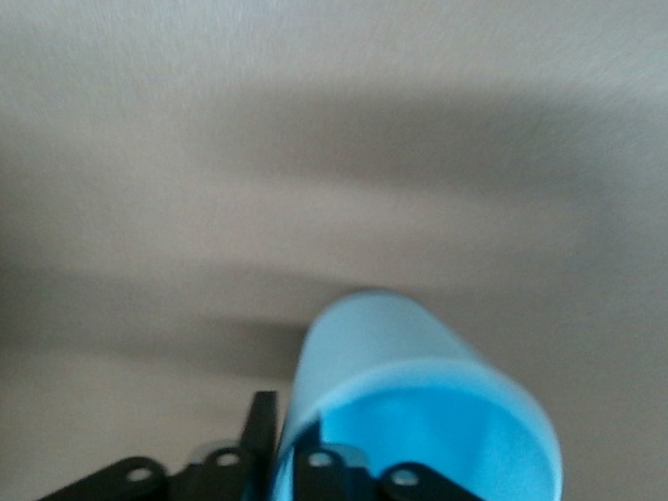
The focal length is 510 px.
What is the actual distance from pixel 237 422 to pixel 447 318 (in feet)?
0.344

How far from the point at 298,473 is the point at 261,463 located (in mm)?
17

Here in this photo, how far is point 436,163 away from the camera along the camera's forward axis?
18.7cm

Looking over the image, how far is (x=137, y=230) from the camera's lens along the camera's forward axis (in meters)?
0.196

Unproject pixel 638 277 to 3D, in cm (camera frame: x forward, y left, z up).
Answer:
(20.2, -12.0, -1.1)

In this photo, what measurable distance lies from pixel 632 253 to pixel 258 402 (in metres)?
0.153

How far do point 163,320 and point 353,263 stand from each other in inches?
3.29

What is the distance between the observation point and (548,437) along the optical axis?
15.1cm

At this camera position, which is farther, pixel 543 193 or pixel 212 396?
pixel 212 396

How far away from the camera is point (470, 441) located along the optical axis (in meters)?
0.178

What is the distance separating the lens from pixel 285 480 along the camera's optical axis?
0.429 ft

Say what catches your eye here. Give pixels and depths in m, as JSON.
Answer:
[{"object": "cup", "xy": [406, 427], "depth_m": 0.202}]

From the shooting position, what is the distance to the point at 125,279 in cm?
20.3

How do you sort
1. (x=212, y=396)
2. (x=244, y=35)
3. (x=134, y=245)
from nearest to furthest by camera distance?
(x=244, y=35), (x=134, y=245), (x=212, y=396)

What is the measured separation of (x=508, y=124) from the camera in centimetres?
18.2

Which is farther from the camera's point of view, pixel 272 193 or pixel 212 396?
pixel 212 396

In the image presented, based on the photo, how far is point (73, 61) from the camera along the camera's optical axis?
0.573ft

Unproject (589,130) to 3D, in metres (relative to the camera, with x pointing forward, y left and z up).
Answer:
(0.182, -0.091, 0.043)
